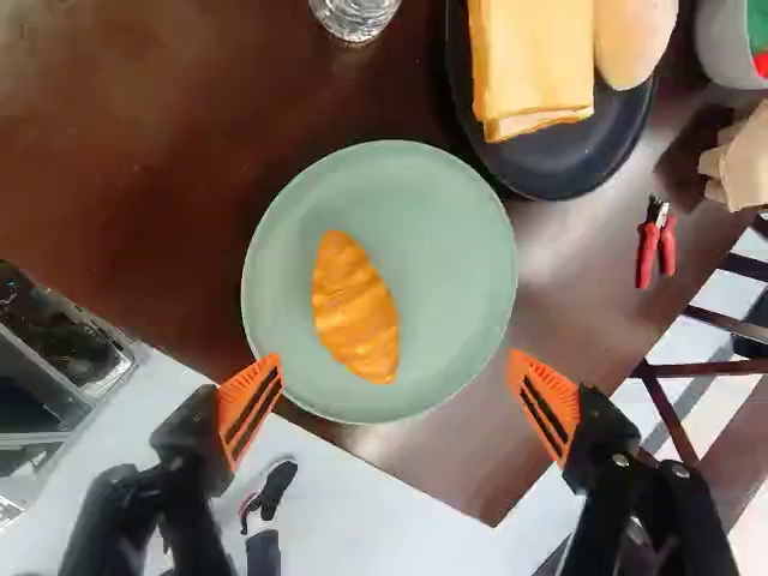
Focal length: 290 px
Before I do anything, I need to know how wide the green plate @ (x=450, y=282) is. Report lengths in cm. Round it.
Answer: It's about 25 centimetres across.
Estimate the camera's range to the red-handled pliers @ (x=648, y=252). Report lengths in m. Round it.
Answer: Somewhere near 0.37 metres.
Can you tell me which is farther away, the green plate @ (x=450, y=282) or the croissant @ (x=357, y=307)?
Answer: The green plate is more distant.
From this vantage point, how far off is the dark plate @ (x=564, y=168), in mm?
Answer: Roughly 294 millimetres.
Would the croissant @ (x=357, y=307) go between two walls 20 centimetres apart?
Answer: Yes.
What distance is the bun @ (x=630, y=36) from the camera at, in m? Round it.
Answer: I'd say 0.23 metres.
